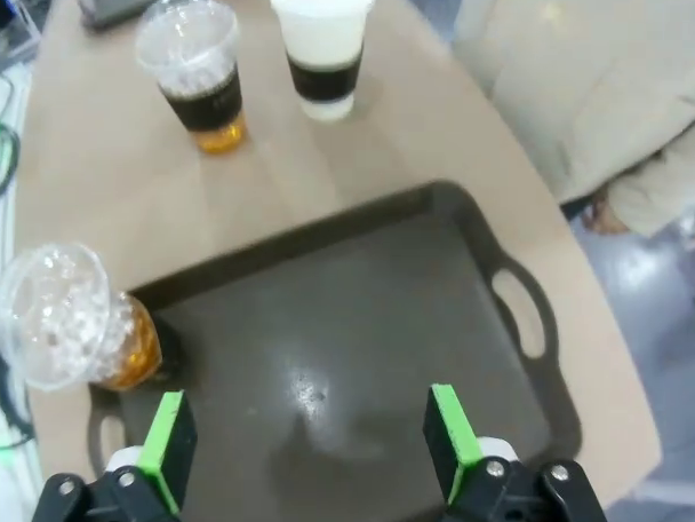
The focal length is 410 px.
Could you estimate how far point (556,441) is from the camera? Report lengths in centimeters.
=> About 31.5 centimeters.
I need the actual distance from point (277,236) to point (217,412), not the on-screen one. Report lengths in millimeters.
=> About 161 millimeters.
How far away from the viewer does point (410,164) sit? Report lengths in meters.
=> About 0.417 meters.
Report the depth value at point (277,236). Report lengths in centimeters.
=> About 35.2 centimeters.
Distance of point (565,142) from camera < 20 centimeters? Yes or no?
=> No.
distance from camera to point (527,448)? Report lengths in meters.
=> About 0.318 meters.
